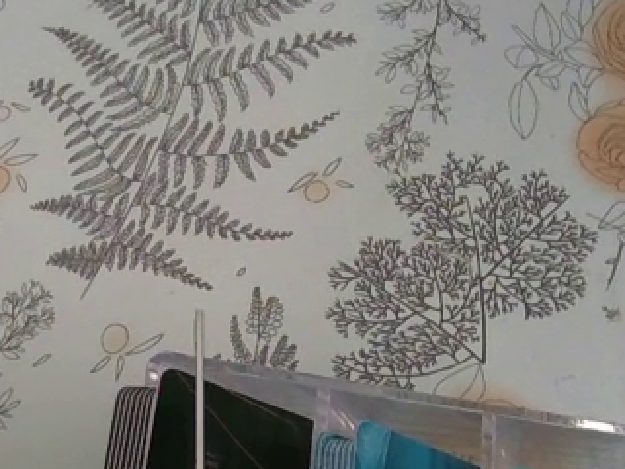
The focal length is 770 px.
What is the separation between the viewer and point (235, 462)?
136 mm

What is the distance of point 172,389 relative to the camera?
5.14 inches

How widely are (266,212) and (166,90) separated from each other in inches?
2.13

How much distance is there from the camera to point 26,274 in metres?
0.218

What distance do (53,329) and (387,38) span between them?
0.140 meters

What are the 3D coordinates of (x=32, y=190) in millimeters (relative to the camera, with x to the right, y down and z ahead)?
(-86, -14, 230)

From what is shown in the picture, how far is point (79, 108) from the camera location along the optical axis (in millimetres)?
244

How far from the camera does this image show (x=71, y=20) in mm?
259

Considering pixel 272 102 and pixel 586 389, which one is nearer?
pixel 586 389

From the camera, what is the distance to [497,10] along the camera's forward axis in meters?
0.266

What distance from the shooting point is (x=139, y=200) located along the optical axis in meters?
0.231

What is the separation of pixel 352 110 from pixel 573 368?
3.88 inches

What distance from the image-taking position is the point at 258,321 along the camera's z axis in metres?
0.216

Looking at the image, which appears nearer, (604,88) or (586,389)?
(586,389)

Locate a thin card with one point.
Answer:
(198,360)

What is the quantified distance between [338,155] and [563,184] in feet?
0.213

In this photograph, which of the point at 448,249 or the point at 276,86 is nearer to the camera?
the point at 448,249

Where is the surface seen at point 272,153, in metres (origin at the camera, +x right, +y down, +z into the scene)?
(-0.013, -0.024, 0.240)
